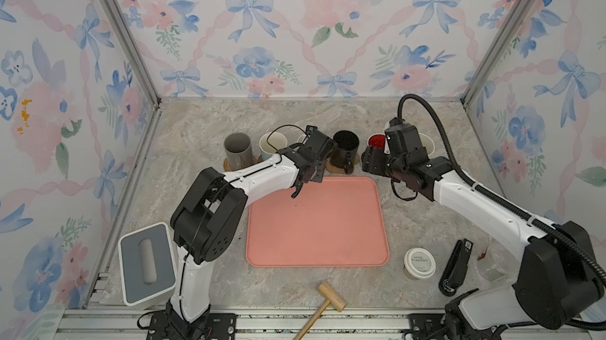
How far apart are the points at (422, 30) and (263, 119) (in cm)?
60.4
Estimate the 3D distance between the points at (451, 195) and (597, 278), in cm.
21.0
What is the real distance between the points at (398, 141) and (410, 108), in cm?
57.5
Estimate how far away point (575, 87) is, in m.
0.793
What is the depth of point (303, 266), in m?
0.845
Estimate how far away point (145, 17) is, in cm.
100.2
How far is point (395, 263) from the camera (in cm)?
85.6
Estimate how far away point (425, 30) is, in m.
1.040
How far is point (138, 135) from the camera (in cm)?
117.1
